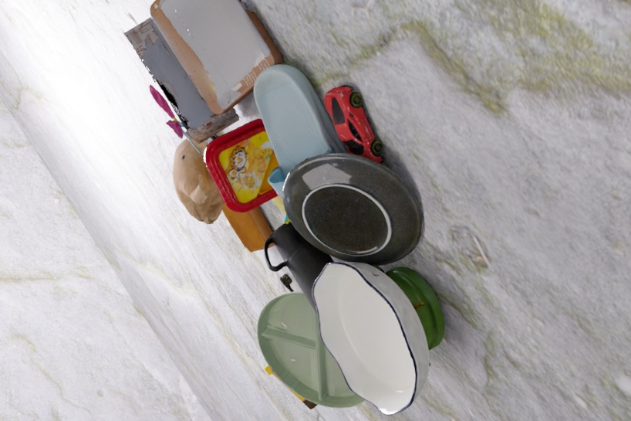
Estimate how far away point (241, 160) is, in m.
0.997
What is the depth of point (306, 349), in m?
1.165
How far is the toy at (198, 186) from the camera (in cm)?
114.5
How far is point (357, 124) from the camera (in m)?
0.811
